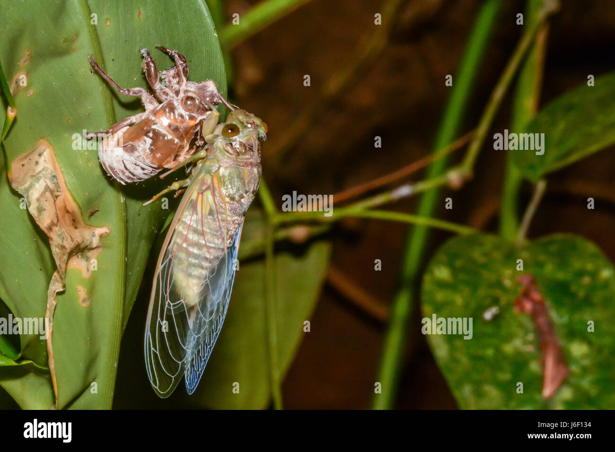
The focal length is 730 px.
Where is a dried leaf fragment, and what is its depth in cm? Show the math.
Position in the image: (55, 222)
Opposite edges: (40, 139), (57, 394)
Span in pixels = √((57 − 40)² + (394 − 139)²) = 256 px
True span ≈ 3.3 cm
Distance from the camera = focal length × true span / span in pixels = 730 × 3.3 / 256 = 9.4 cm
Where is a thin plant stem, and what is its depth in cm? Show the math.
Position in the image: (375, 216)
Opposite edges: (279, 216), (477, 230)
Span in pixels = √((477 − 279)² + (230 − 216)²) = 198 px
True span ≈ 3.7 cm
Distance from the camera = focal length × true span / span in pixels = 730 × 3.7 / 198 = 13.6 cm
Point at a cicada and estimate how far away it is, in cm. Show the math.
Position in the image: (202, 252)
Opposite edges: (162, 395), (241, 109)
Span in pixels = √((241 − 162)² + (395 − 109)²) = 297 px
True span ≈ 4.6 cm
Distance from the camera = focal length × true span / span in pixels = 730 × 4.6 / 297 = 11.3 cm
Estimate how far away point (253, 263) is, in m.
0.152
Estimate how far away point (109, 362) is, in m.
0.093
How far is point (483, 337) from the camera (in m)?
0.117
